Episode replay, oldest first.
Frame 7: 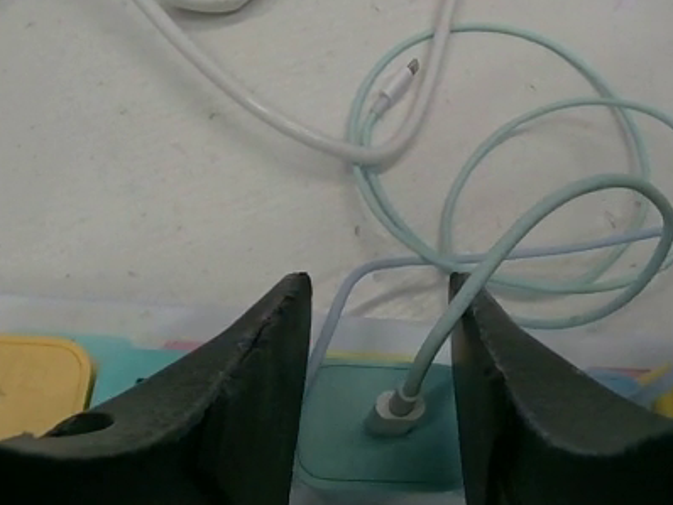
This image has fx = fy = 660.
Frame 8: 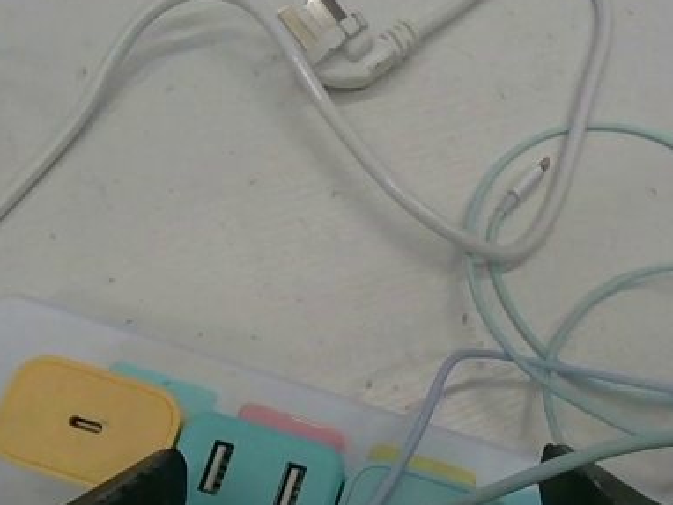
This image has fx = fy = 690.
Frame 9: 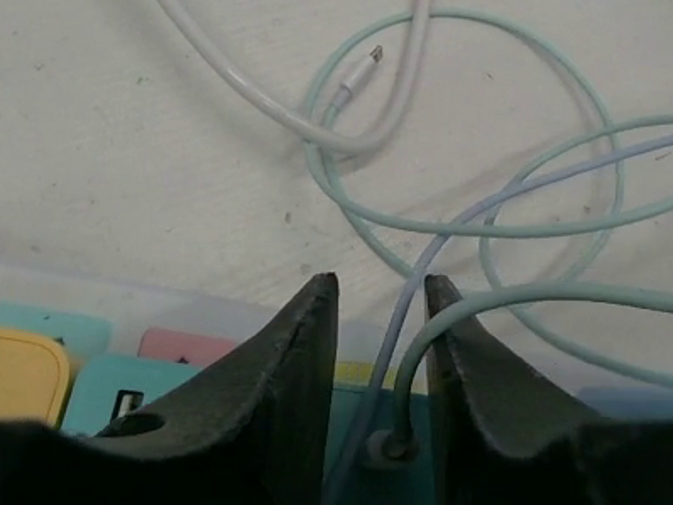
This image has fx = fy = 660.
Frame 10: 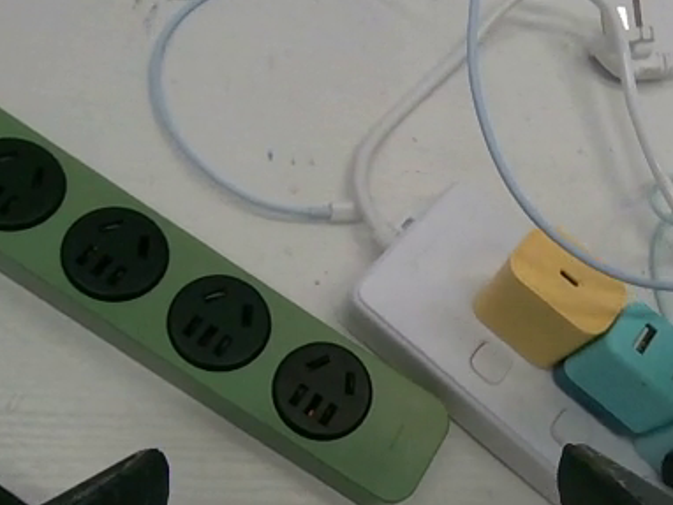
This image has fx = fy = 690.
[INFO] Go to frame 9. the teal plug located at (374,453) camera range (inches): 6
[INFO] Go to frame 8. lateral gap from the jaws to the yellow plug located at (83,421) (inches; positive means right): -3
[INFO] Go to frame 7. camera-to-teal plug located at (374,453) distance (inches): 6
